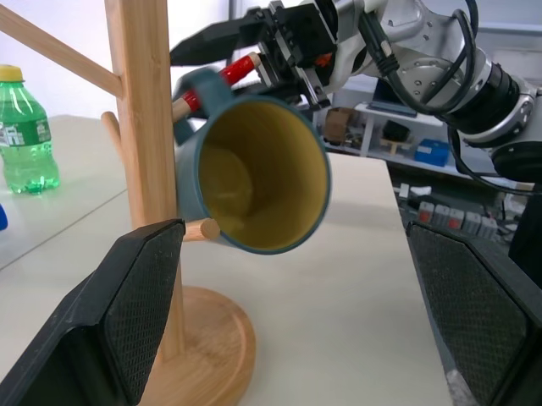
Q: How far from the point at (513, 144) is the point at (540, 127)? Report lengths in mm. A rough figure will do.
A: 25 millimetres
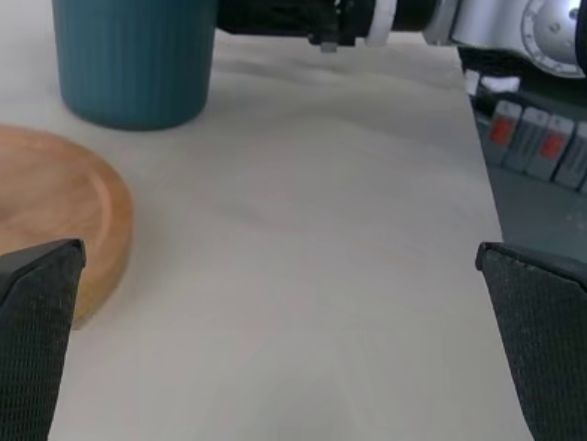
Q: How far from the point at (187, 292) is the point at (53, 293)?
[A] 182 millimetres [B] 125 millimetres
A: [B]
